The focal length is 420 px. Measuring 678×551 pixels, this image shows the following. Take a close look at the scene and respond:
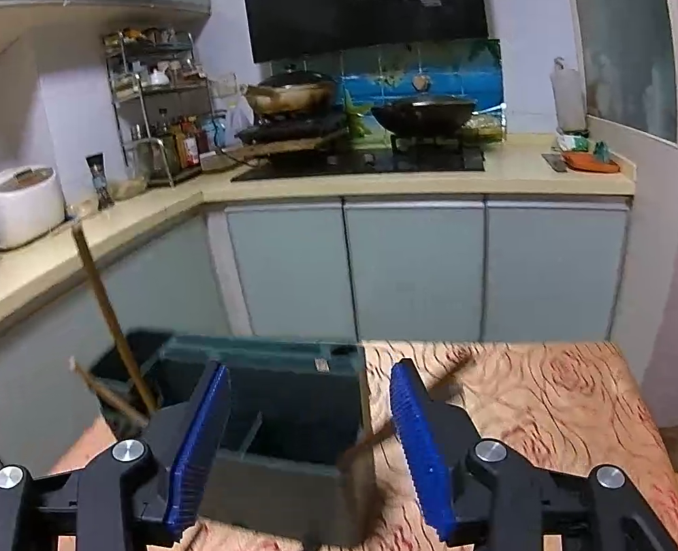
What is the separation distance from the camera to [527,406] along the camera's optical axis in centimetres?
41.1

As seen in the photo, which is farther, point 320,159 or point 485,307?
point 320,159

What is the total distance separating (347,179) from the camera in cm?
106.1

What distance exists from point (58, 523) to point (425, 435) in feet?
0.27

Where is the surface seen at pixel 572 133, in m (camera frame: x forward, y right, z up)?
(1.191, 0.788, 0.468)

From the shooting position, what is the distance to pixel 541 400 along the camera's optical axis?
415 millimetres

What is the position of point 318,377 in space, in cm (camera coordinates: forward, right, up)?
(26.5, -1.3, -6.6)

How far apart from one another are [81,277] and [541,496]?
941mm

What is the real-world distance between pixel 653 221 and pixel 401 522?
80.9 centimetres

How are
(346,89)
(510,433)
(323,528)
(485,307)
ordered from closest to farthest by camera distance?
(323,528), (510,433), (485,307), (346,89)

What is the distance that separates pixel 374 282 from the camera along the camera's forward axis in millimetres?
1145

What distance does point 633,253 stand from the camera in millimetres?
830

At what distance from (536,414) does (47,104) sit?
4.668 feet

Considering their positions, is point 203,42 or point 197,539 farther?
point 203,42

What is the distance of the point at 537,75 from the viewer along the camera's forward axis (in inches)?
48.40

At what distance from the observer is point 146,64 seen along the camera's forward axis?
124.1 cm

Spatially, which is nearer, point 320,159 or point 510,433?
point 510,433

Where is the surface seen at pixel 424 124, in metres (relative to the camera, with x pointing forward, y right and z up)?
(1.100, 0.242, 0.416)

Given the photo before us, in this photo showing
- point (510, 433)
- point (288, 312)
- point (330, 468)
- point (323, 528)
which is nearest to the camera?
point (330, 468)

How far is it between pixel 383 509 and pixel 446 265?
802 millimetres

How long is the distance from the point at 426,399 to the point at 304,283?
1124mm

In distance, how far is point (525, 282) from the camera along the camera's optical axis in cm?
100.9

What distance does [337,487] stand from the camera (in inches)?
9.77
